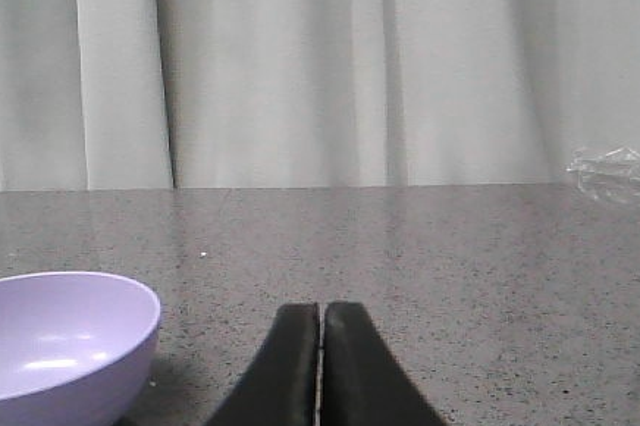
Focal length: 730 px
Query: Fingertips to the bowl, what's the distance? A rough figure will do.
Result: 32 cm.
